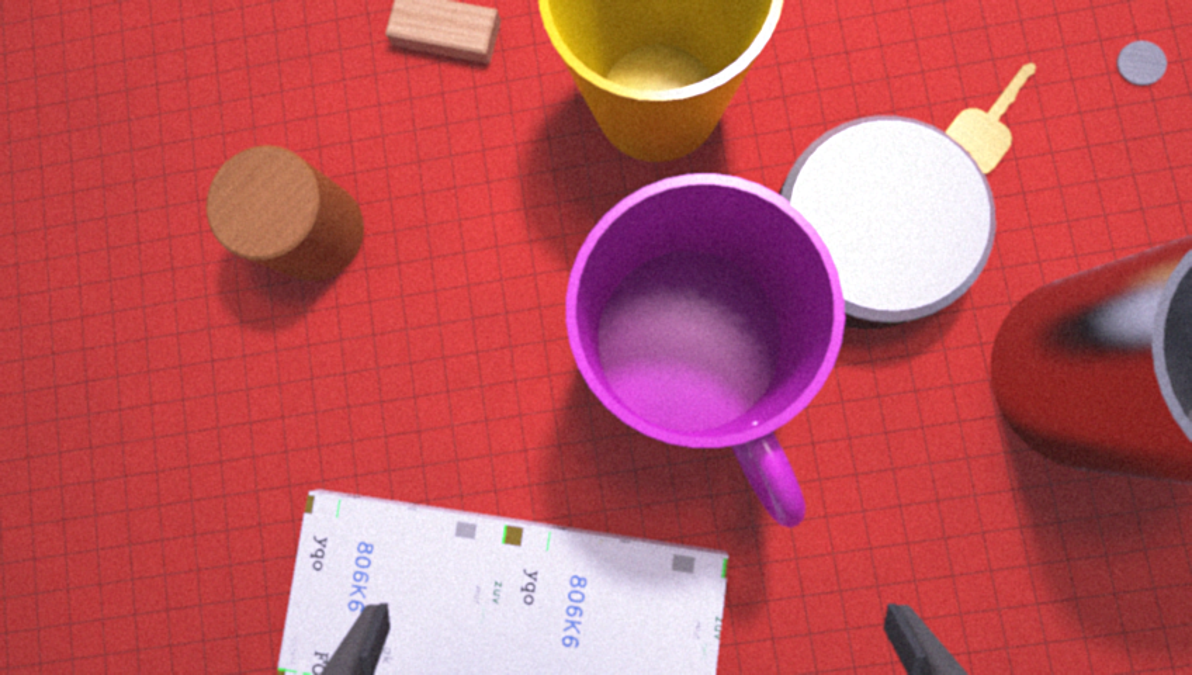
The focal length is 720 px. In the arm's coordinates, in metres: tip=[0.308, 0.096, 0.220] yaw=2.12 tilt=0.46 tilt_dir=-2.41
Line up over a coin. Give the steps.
Coin: pixel (1140, 63)
Spot straight below the gripper: (646, 511)
Offset right in the picture ≈ 0.218 m
Offset up in the picture ≈ 0.196 m
Picture right, in the arm's axes = (cos(yaw), sin(yaw)) = (cos(2.12), sin(2.12)) = (-0.522, 0.853)
Picture up, in the arm's axes = (-sin(yaw), cos(yaw)) = (-0.853, -0.522)
Move = offset right × picture right + offset up × picture up = 0.218 × (-0.522, 0.853) + 0.196 × (-0.853, -0.522) = (-0.281, 0.084) m
Goal = tip + move = (0.308, 0.096) + (-0.281, 0.084) = (0.027, 0.180) m
Length of the move = √((-0.281)² + 0.084²) = 0.293 m
Lined up already (within 0.02 m)? 0.293 ≥ 0.02, so no
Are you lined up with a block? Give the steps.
Block: pixel (444, 28)
Spot straight below the gripper: (646, 511)
Offset right in the picture ≈ -0.092 m
Offset up in the picture ≈ 0.219 m
Picture right, in the arm's axes = (cos(yaw), sin(yaw)) = (cos(2.12), sin(2.12)) = (-0.522, 0.853)
Picture up, in the arm's axes = (-sin(yaw), cos(yaw)) = (-0.853, -0.522)
Move = offset right × picture right + offset up × picture up = -0.092 × (-0.522, 0.853) + 0.219 × (-0.853, -0.522) = (-0.139, -0.193) m
Goal = tip + move = (0.308, 0.096) + (-0.139, -0.193) = (0.169, -0.097) m
Length of the move = √((-0.139)² + (-0.193)²) = 0.238 m
Lined up (within 0.02 m)? 0.238 ≥ 0.02, so no
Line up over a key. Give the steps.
Key: pixel (987, 125)
Spot straight below the gripper: (646, 511)
Offset right in the picture ≈ 0.151 m
Offset up in the picture ≈ 0.169 m
Picture right, in the arm's axes = (cos(yaw), sin(yaw)) = (cos(2.12), sin(2.12)) = (-0.522, 0.853)
Picture up, in the arm's axes = (-sin(yaw), cos(yaw)) = (-0.853, -0.522)
Move = offset right × picture right + offset up × picture up = 0.151 × (-0.522, 0.853) + 0.169 × (-0.853, -0.522) = (-0.223, 0.041) m
Goal = tip + move = (0.308, 0.096) + (-0.223, 0.041) = (0.085, 0.137) m
Length of the move = √((-0.223)² + 0.041²) = 0.227 m
Lined up already (within 0.02 m)? 0.227 ≥ 0.02, so no
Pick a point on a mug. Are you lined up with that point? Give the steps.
Mug: pixel (709, 321)
Spot straight below the gripper: (646, 511)
Offset right in the picture ≈ 0.027 m
Offset up in the picture ≈ 0.083 m
Picture right, in the arm's axes = (cos(yaw), sin(yaw)) = (cos(2.12), sin(2.12)) = (-0.522, 0.853)
Picture up, in the arm's axes = (-sin(yaw), cos(yaw)) = (-0.853, -0.522)
Move = offset right × picture right + offset up × picture up = 0.027 × (-0.522, 0.853) + 0.083 × (-0.853, -0.522) = (-0.085, -0.020) m
Goal = tip + move = (0.308, 0.096) + (-0.085, -0.020) = (0.223, 0.076) m
Length of the move = √((-0.085)² + (-0.020)²) = 0.087 m
Lined up (within 0.02 m)? 0.087 ≥ 0.02, so no
